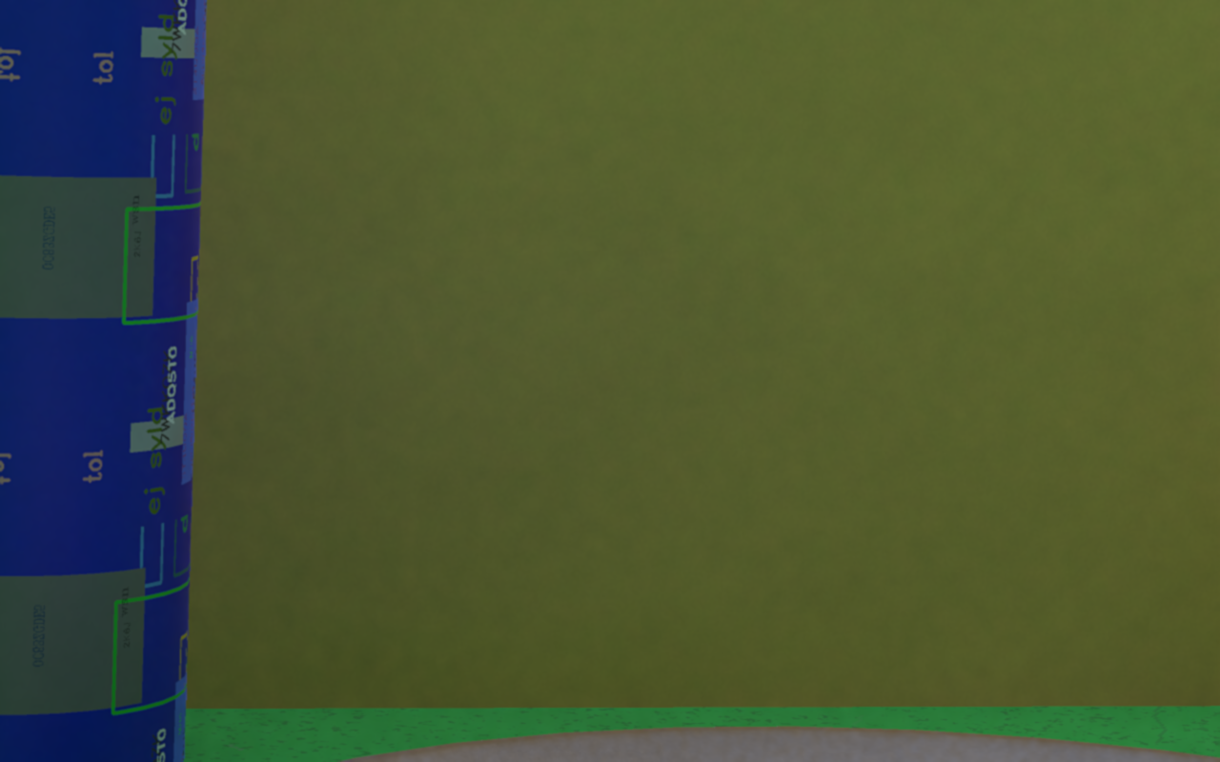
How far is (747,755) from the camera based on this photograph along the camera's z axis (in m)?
0.44

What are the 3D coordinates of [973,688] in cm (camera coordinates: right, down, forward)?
(6.1, 5.1, 56.7)

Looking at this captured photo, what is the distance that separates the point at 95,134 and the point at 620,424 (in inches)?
5.14

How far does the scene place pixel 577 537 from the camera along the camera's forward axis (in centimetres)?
54.9

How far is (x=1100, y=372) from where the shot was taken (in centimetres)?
56.5

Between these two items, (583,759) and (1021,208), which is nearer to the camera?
(583,759)

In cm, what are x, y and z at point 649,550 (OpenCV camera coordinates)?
(0.6, 2.8, 55.2)

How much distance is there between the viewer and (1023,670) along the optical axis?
568 mm

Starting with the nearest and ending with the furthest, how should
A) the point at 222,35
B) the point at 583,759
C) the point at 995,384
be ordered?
the point at 583,759
the point at 222,35
the point at 995,384

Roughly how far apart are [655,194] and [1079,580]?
0.10m

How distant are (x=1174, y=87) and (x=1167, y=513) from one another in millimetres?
72

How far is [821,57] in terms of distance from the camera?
1.801 ft

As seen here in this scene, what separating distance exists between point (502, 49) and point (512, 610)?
90 millimetres

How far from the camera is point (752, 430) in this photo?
1.815 feet

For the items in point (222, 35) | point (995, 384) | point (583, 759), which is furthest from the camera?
point (995, 384)

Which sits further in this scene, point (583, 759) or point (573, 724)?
point (573, 724)

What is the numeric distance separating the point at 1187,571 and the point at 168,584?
0.629 ft

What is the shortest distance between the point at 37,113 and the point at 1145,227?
205 mm

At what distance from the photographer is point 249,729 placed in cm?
52.5

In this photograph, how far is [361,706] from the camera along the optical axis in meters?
0.54

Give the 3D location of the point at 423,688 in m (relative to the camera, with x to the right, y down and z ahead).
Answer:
(-0.030, 0.050, 0.546)

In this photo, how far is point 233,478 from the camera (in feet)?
1.76

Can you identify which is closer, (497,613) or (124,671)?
(124,671)
